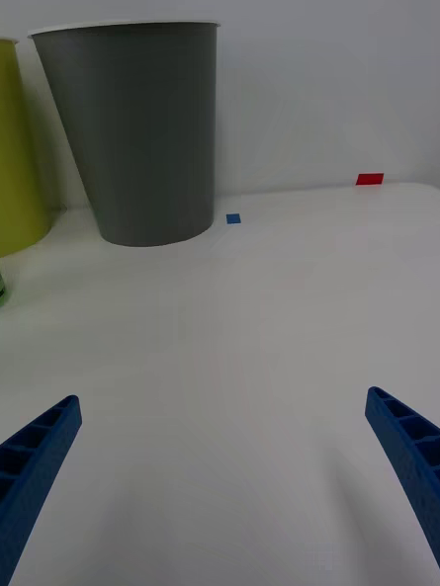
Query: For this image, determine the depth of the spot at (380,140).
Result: 60.6 cm.
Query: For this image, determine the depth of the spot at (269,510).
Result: 19.4 cm.
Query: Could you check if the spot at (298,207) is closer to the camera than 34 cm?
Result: No.
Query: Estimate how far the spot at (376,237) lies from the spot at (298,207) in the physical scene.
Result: 13.9 cm.
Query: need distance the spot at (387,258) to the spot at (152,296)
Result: 25.2 cm.
